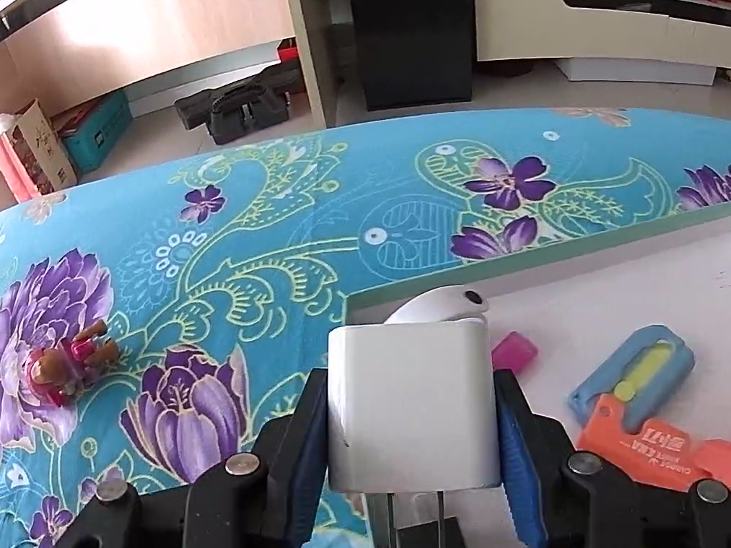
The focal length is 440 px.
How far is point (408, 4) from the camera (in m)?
1.04
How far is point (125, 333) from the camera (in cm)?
26.7
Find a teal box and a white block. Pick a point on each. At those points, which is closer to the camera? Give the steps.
Teal box: pixel (90, 128), depth ≈ 124.1 cm
White block: pixel (410, 391), depth ≈ 9.9 cm
Depths: 9.9 < 124.1
Closer: white block
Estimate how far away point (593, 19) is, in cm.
108.9
